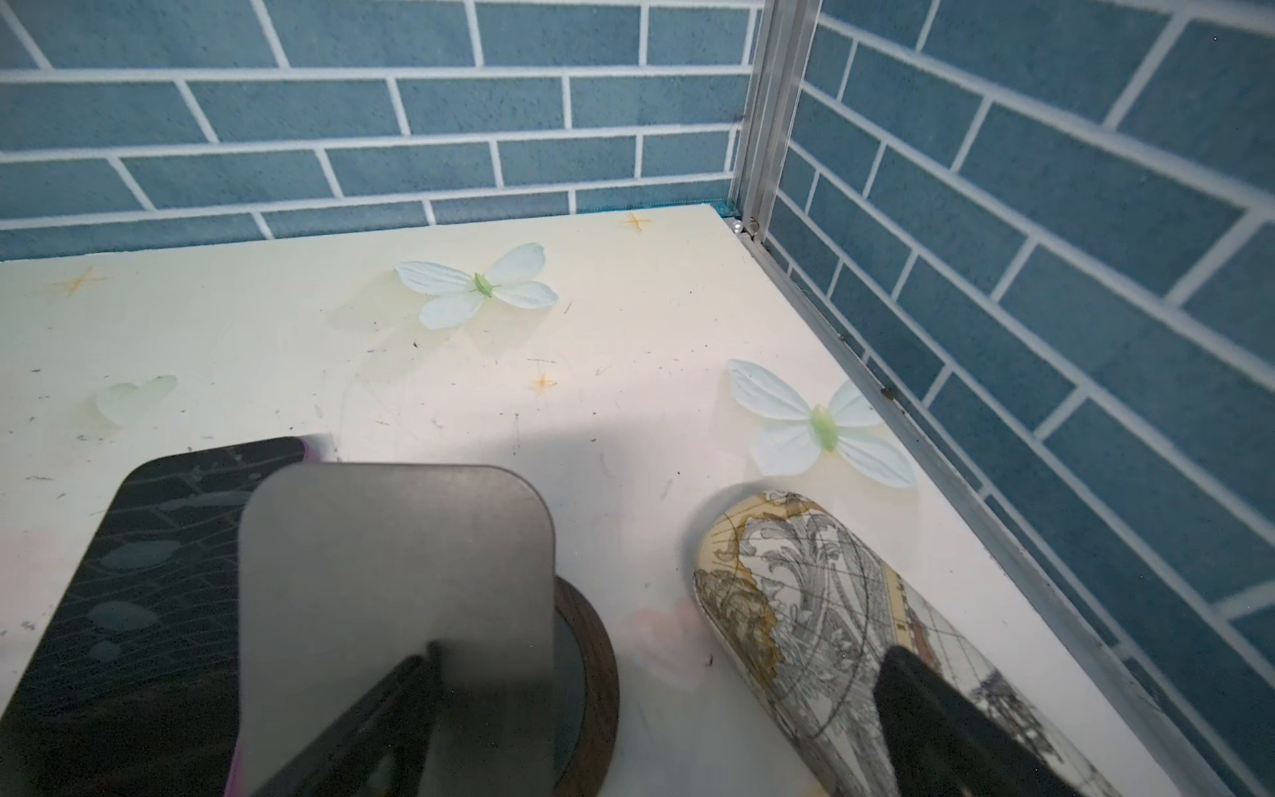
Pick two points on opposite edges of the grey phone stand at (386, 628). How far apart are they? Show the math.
True size ≈ 6.8 cm
Edge pixels: (239, 628), (553, 630)
Size in pixels = √((553 − 239)² + (630 − 628)²) = 314 px
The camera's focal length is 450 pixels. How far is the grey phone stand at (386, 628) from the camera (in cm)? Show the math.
Distance = focal length × true size / size in pixels = 450 × 6.8 / 314 = 9.7 cm
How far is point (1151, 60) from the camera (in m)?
0.184
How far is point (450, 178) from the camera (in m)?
0.378
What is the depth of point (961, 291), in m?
0.281
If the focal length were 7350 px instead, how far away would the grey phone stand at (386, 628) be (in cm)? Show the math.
Distance = focal length × true size / size in pixels = 7350 × 6.8 / 314 = 159.2 cm
